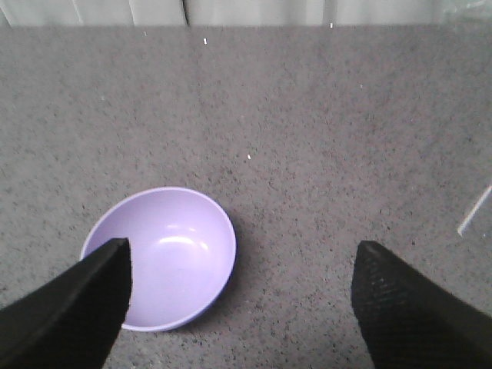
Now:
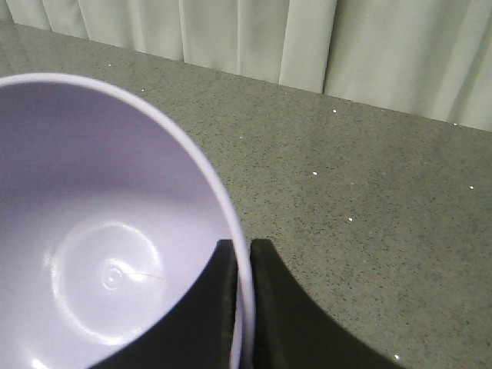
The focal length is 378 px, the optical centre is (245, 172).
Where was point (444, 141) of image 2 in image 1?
[325, 45]
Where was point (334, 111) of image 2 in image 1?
[205, 41]
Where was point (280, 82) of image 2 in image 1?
[136, 22]
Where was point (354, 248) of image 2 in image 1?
[260, 187]
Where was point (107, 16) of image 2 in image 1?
out of view
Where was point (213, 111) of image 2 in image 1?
[60, 75]
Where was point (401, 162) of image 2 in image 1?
[288, 79]
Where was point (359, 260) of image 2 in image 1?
[268, 198]
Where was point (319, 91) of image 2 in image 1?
[183, 23]
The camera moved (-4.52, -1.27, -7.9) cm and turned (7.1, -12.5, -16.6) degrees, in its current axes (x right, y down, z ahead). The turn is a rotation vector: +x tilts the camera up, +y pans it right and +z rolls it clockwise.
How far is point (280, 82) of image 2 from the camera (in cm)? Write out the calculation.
Match in image 1: (136, 22)
Lens distortion: small
With the camera's turn undone = (136, 22) rotated by (-7.1, 12.5, 16.6) degrees = (260, 65)
Disparity in x = 260 - 280 = -20 px
Pixels from centre = 260 - 245 = 15 px
Depth = (focal length * move right - pixels from centre * move ahead) / disparity = (378 * (-4.52) - 15 * (-7.9)) / (-20) = (-1708.56 - (-118.5)) / (-20) = -1590.06 / (-20) = 79.5 cm
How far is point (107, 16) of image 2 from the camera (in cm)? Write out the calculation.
Match in image 1: out of view, so can't triangulate
Estimated depth ~ 88.5 cm
